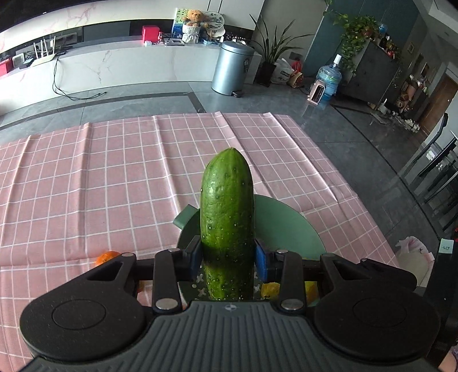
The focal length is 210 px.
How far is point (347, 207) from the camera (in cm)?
44.9
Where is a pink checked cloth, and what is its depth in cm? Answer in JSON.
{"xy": [83, 191], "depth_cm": 30.8}
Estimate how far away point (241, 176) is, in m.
0.12
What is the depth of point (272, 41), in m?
1.62
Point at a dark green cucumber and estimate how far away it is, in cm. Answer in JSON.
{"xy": [226, 193], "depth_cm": 12.0}
